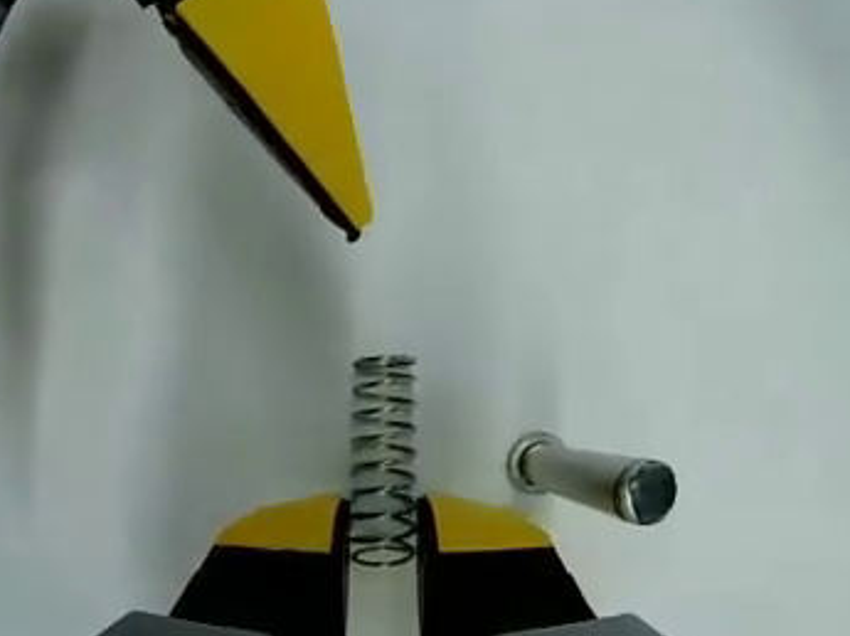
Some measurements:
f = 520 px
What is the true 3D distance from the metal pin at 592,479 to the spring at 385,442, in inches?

2.2 in.

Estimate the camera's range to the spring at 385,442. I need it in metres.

0.122 m.

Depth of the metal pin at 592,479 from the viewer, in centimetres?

8.0 cm.

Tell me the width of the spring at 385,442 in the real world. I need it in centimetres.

1.6 cm.

